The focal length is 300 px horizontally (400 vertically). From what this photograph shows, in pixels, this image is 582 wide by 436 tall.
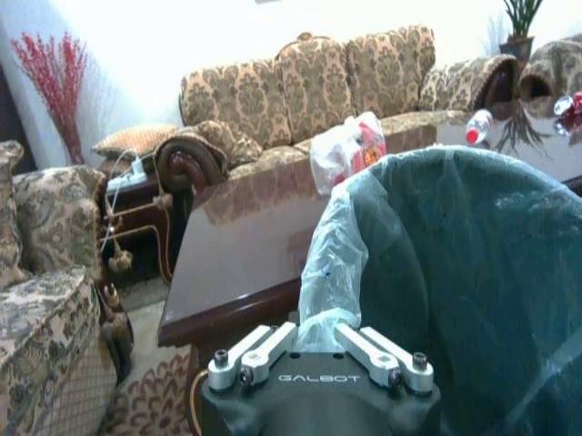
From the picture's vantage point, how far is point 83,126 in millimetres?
2326

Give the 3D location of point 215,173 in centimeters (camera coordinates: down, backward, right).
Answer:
(-20.7, -172.2, -45.6)

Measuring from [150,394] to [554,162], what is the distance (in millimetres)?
1472

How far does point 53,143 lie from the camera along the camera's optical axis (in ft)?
7.56

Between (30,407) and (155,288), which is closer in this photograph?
(30,407)

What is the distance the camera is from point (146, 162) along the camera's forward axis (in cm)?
183.8

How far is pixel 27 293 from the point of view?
34.82 inches

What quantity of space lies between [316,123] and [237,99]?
0.62 meters

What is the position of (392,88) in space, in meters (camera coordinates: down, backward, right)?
(-0.818, -2.425, 0.802)

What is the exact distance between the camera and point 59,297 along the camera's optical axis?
0.85 meters

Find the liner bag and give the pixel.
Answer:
(332, 263)

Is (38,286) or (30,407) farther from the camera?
(38,286)

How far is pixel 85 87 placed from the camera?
2282 millimetres

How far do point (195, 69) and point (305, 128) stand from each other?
2.901ft

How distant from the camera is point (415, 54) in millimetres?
2451

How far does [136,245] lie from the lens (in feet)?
5.94

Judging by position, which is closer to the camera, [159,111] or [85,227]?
[85,227]

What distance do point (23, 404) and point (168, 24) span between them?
7.352 feet
